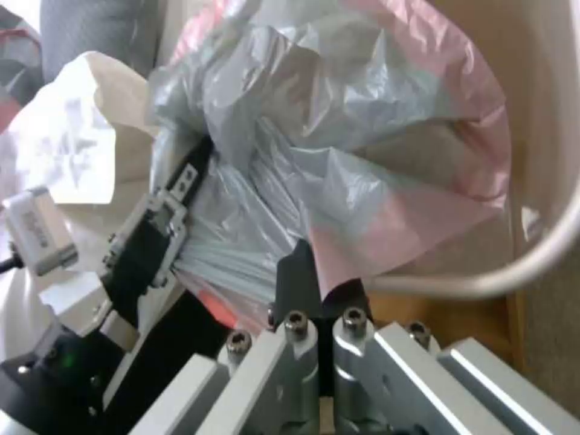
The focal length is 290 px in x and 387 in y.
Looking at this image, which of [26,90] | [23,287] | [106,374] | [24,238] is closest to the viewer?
[24,238]

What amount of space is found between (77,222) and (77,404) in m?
0.239

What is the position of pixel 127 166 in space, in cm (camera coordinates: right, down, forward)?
(-20.1, -4.9, 36.2)

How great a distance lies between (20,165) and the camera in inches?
15.05

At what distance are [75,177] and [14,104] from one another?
179 mm

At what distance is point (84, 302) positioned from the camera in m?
0.221

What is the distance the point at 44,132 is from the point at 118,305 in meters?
0.245

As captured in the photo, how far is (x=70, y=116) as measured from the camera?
0.345 m

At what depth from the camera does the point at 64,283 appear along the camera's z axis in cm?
21.6

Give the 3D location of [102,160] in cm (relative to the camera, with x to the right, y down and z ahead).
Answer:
(-21.9, -5.1, 34.0)

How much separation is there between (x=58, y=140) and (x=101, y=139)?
0.068 metres

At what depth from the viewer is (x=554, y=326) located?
539 mm

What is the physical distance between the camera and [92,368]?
0.222 meters

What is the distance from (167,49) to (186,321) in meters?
0.449

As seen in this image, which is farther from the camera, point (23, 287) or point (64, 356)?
point (23, 287)

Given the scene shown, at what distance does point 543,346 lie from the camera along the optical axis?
0.531 m

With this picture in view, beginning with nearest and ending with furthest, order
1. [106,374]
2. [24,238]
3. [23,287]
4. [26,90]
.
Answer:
[24,238] → [106,374] → [23,287] → [26,90]

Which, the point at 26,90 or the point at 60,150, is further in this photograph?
the point at 26,90

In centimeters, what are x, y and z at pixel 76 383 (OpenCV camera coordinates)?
(-15.8, 9.2, 21.4)

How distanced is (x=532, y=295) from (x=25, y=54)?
115.0cm

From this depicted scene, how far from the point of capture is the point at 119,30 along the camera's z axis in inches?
21.95

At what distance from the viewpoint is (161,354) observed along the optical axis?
474mm

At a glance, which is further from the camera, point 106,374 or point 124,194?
point 124,194
